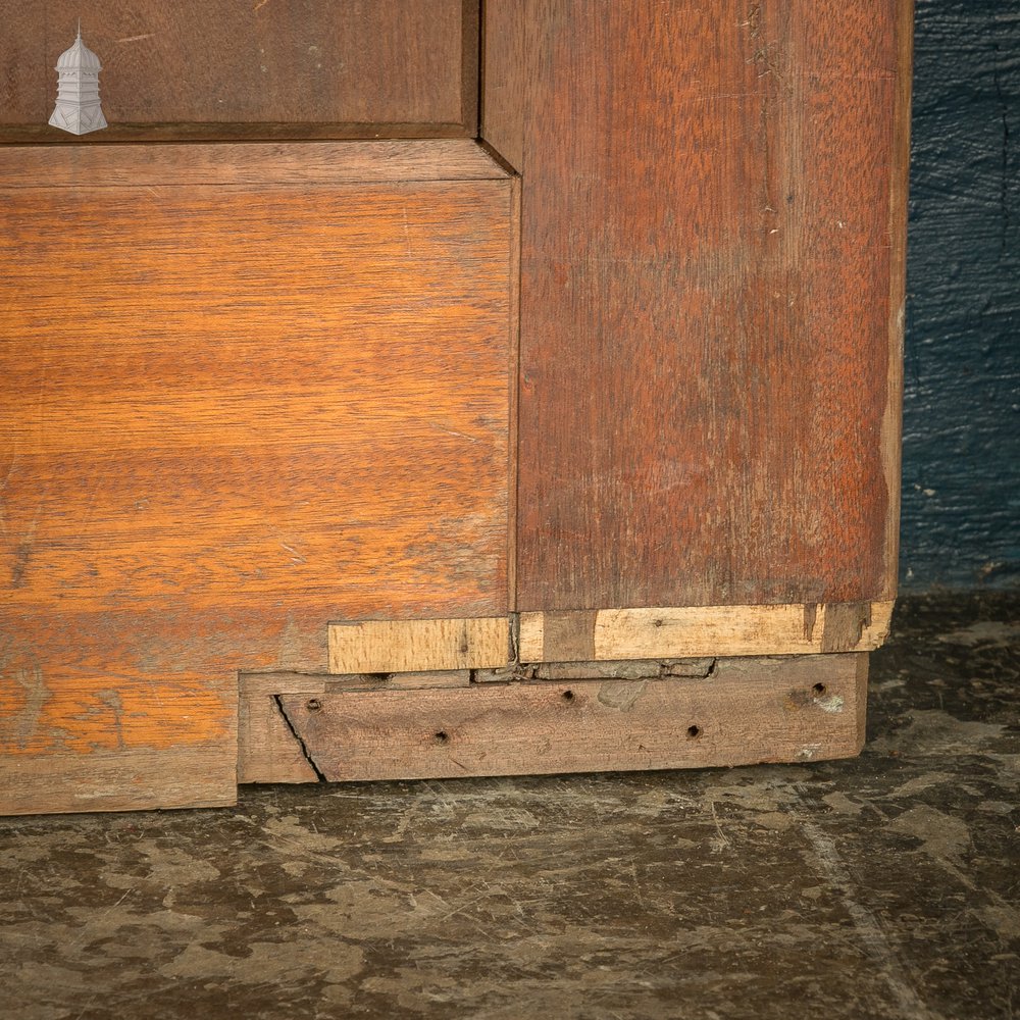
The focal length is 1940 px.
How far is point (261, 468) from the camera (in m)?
0.551
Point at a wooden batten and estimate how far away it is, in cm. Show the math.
Location: (582, 725)
Edges: (246, 746), (863, 705)
Span in pixels = √((863 - 246)² + (746 - 705)²) = 618 px
Actual span ≈ 18.5 cm
Distance = focal length · actual span / span in pixels = 1940 · 18.5 / 618 = 58.1 cm
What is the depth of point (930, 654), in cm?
70.0
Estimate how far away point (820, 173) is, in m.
0.561
